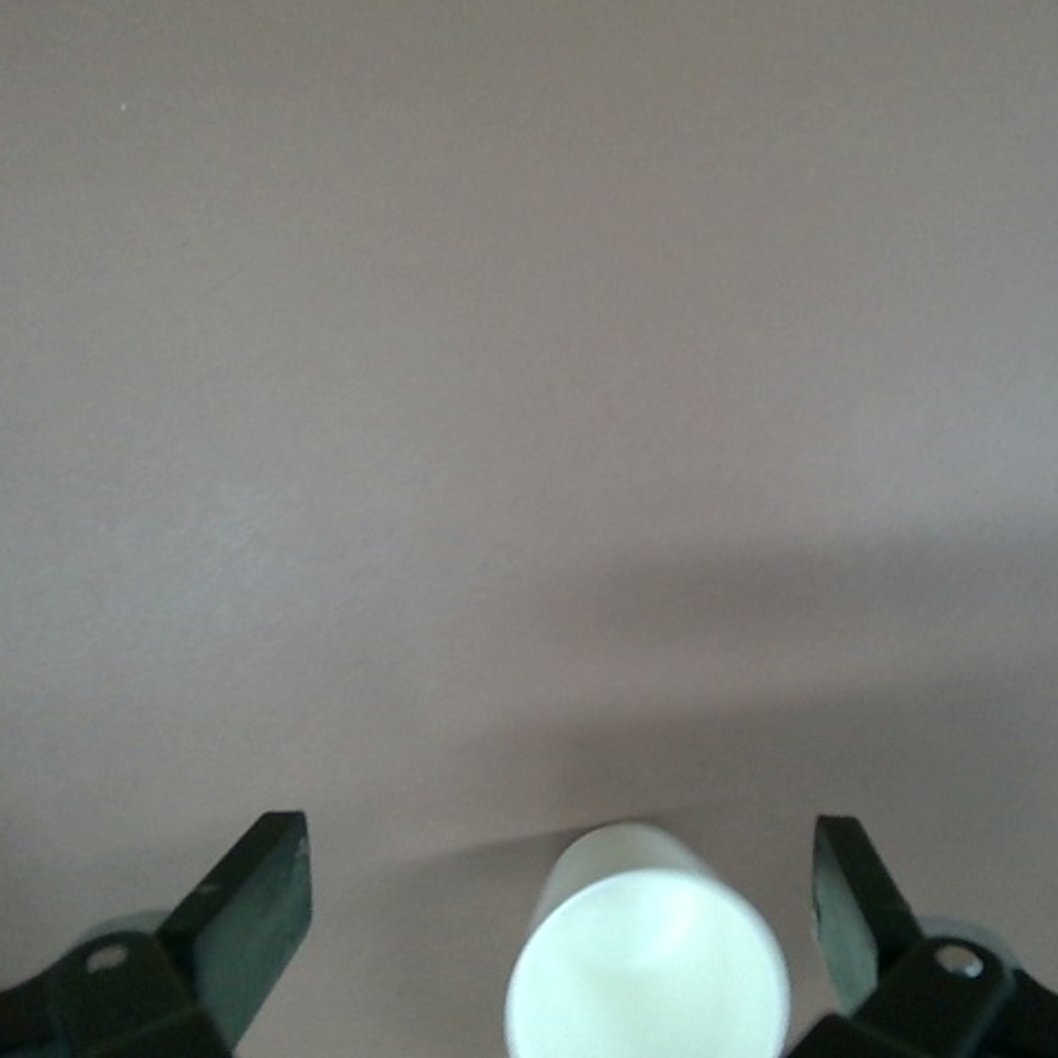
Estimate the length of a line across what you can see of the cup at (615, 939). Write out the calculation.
Actual size ≈ 7.1 cm
Endpoints: (528, 939), (776, 939)
Apparent size = 776 − 528 = 248 px
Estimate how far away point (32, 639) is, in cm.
30.2
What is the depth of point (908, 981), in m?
0.101
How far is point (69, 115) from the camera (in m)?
0.311
